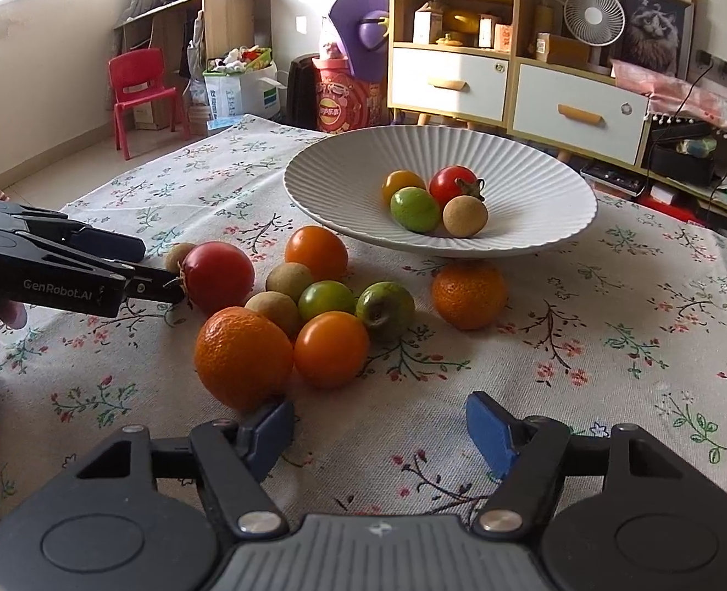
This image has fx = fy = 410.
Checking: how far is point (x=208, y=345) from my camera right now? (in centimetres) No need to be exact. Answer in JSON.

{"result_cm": 15}

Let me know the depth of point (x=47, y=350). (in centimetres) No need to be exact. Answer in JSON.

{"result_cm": 19}

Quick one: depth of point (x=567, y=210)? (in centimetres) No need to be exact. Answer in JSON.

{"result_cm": 23}

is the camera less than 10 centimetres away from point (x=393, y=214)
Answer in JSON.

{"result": false}

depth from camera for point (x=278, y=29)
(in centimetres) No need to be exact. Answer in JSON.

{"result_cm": 154}

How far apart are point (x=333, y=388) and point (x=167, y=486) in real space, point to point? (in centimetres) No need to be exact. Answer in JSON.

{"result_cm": 8}

